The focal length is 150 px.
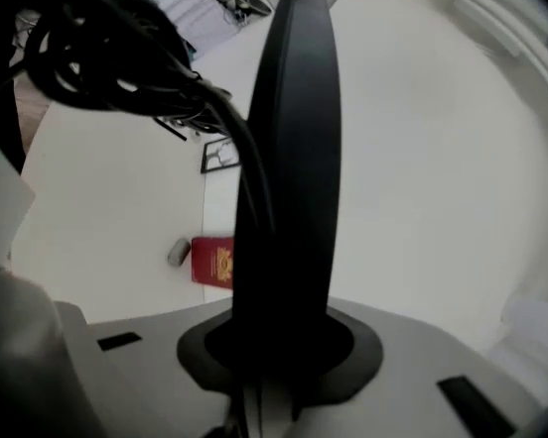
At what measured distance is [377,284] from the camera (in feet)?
1.137

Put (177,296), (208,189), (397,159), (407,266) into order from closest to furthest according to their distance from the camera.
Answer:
(407,266)
(397,159)
(177,296)
(208,189)

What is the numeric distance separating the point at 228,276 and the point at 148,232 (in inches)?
11.09

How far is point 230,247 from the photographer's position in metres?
0.457

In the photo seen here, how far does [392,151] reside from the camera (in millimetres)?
379

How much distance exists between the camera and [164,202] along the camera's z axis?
1.447ft

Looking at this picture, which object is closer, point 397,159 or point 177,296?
point 397,159

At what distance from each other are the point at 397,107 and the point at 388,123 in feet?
0.346

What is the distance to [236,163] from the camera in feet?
1.860

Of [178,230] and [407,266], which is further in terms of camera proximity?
[178,230]

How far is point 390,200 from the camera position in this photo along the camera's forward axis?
1.206 feet

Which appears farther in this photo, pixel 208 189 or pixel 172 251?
pixel 208 189

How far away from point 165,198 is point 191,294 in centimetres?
36.3

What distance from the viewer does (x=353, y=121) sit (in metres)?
0.437

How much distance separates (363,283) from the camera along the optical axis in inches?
14.24

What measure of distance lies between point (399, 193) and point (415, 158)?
149mm

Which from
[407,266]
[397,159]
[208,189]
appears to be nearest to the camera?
[407,266]

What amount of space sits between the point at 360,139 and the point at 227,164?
50.3cm

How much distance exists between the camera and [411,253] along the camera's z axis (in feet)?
1.062

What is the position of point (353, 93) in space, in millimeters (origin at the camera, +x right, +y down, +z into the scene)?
(311, -507, 448)

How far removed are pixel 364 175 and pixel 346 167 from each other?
6.1 cm

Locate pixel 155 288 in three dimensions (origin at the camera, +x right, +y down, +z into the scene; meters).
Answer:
(-0.371, 0.214, 0.377)

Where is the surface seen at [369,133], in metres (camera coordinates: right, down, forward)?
(0.322, -0.296, 0.413)
